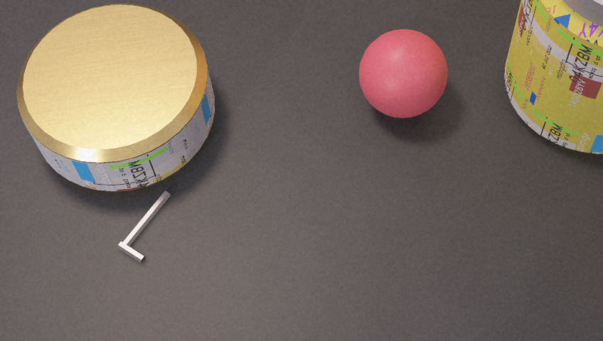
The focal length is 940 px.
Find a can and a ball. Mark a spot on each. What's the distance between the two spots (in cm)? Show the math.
Can: pixel (117, 96), depth ≈ 40.6 cm
Ball: pixel (403, 73), depth ≈ 40.3 cm
Offset in the image plane ≈ 12.4 cm
Depth offset = 40.6 - 40.3 = 0.3 cm
Total distance = √(offset in the image plane² + depth offset²) = √(12.4² + 0.3²) = 12.4 cm
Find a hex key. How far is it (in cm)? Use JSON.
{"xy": [139, 228], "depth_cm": 41.0}
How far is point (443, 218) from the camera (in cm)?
40.9
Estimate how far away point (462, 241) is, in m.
0.403
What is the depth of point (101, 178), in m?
0.408
